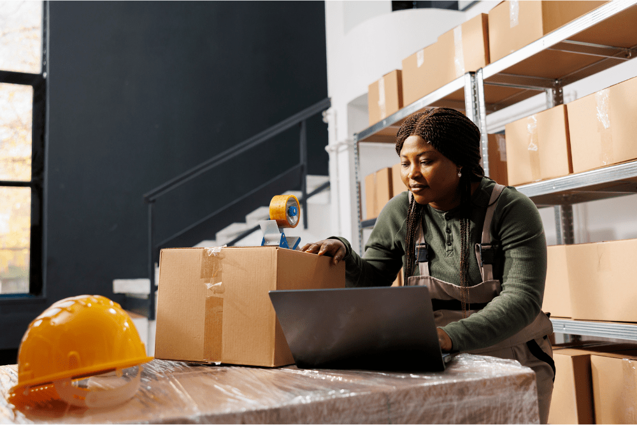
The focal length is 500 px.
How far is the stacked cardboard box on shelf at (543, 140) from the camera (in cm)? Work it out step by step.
Edge pixels: (565, 105), (508, 185)
Real span: about 37.3 cm
Span in pixels = sqrt((565 - 508)^2 + (185 - 105)^2) = 98 px
Depth = focal length * real span / span in pixels = 500 * 37.3 / 98 = 190.3 cm
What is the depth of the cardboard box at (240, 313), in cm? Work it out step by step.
Edge pixels: (159, 273), (344, 286)
Real span: about 31.3 cm
Span in pixels = sqrt((344 - 159)^2 + (286 - 273)^2) = 185 px
Depth = focal length * real span / span in pixels = 500 * 31.3 / 185 = 84.6 cm
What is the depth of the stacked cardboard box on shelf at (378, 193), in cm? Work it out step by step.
Edge pixels: (375, 172), (376, 217)
Real span: about 26.5 cm
Span in pixels = sqrt((376 - 375)^2 + (217 - 172)^2) = 45 px
Depth = focal length * real span / span in pixels = 500 * 26.5 / 45 = 294.4 cm
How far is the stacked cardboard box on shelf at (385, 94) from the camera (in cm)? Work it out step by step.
Edge pixels: (400, 70), (369, 124)
Real span: about 36.2 cm
Span in pixels = sqrt((400 - 369)^2 + (124 - 70)^2) = 62 px
Depth = focal length * real span / span in pixels = 500 * 36.2 / 62 = 291.9 cm
